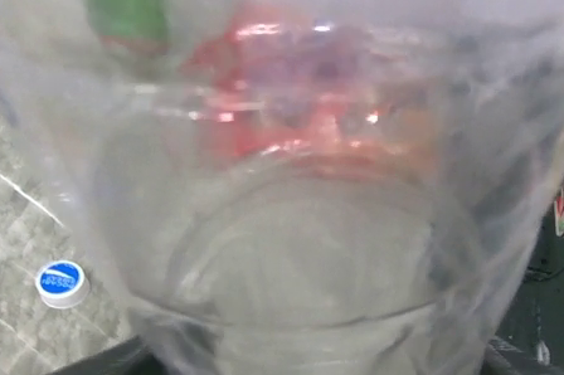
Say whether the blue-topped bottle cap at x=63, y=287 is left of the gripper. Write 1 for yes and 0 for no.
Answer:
1
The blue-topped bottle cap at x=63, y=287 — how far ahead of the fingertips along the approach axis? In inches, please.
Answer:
4.3
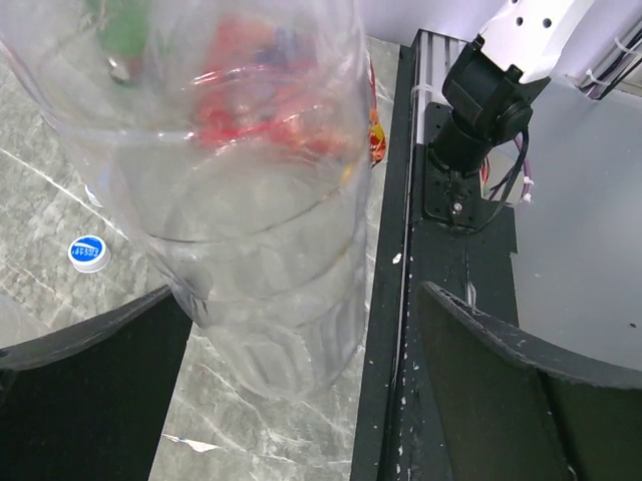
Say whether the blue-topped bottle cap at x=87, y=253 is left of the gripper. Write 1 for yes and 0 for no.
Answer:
1
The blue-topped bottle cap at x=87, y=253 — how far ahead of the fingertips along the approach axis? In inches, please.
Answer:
4.8
